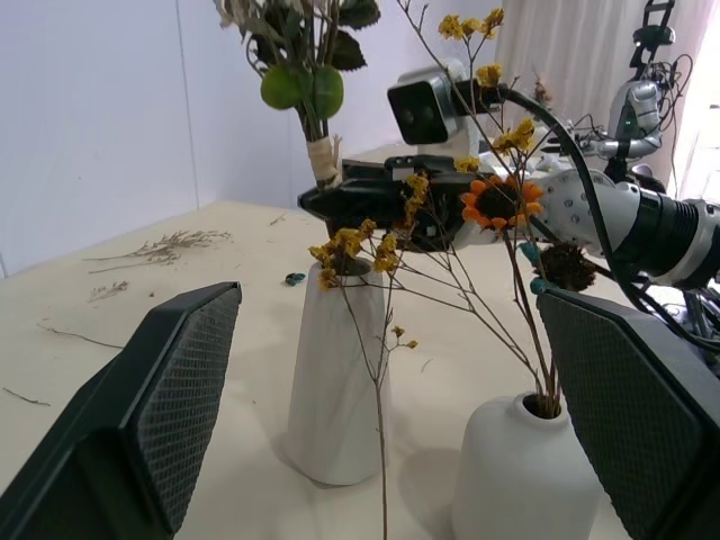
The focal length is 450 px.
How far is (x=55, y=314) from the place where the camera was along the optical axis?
49.2cm

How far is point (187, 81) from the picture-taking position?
30.63 inches

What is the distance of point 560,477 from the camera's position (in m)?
0.205

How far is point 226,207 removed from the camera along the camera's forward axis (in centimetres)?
92.6

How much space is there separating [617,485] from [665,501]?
0.010m

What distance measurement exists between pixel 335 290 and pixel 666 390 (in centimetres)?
19.8

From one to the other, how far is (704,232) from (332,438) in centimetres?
27.9

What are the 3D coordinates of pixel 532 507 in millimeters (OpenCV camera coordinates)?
(83, 112, 208)

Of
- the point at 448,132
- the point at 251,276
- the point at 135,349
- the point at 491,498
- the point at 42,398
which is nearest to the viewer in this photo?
the point at 135,349

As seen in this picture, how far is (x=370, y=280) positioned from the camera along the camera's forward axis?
0.254 metres

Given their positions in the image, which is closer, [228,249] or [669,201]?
[669,201]

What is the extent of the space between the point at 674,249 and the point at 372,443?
0.793 ft

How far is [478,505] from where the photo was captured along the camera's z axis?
0.224m

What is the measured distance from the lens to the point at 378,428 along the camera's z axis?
11.24 inches

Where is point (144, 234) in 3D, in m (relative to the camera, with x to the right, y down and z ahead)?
(-0.360, -0.062, 0.744)

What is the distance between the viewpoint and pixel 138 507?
0.063 metres

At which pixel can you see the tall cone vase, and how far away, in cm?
(332, 384), 26.8 cm

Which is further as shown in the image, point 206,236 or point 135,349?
point 206,236
